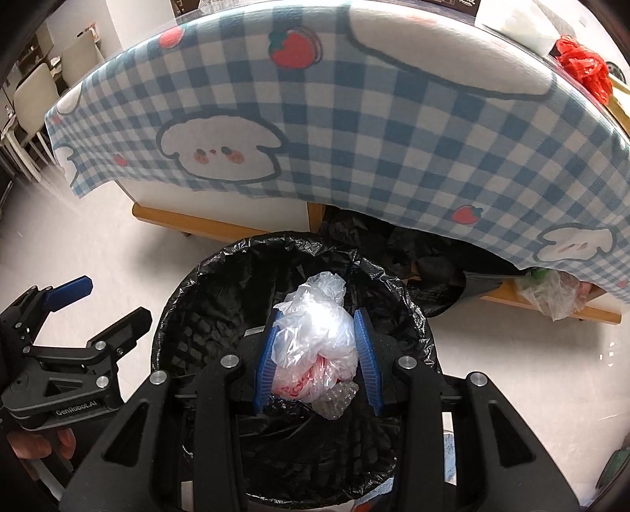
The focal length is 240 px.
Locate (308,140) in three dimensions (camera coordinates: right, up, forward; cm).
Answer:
(-0.8, 7.2, 13.7)

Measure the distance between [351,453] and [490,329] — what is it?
417mm

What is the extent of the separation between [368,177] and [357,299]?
0.470ft

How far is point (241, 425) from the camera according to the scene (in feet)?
0.766

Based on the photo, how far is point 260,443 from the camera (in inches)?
8.37

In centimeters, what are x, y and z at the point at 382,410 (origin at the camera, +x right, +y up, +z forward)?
(1.8, -4.6, 6.1)

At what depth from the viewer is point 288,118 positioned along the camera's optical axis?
0.124 meters

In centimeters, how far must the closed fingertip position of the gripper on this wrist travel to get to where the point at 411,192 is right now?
10.5

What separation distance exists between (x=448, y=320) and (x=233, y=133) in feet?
1.595

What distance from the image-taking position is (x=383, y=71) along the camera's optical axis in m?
0.085

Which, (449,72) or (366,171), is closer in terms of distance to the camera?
(449,72)

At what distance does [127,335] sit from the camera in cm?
10.1

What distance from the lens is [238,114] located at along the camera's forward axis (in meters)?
0.126

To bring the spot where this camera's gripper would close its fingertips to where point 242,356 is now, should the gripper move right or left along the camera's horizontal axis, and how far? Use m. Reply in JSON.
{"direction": "left", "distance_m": 0.030}

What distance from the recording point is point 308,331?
0.108 metres

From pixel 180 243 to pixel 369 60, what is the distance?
593mm

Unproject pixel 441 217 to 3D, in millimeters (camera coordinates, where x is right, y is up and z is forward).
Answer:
(93, 30, 168)

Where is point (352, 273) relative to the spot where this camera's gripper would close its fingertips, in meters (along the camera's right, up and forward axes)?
(0.029, 0.020, 0.105)

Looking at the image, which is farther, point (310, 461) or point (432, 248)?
point (432, 248)

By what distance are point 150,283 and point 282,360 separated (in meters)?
0.576

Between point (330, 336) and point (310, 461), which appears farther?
point (310, 461)

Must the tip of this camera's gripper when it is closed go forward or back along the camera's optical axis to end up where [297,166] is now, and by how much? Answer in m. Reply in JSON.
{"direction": "forward", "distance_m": 0.034}

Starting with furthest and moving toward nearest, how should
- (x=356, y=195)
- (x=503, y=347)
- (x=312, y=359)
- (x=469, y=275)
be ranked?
(x=503, y=347)
(x=469, y=275)
(x=356, y=195)
(x=312, y=359)

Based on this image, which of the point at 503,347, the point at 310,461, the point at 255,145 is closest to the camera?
the point at 255,145

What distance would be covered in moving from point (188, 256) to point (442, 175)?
1.832 feet

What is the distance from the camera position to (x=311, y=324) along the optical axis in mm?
110

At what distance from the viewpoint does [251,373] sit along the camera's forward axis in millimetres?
72
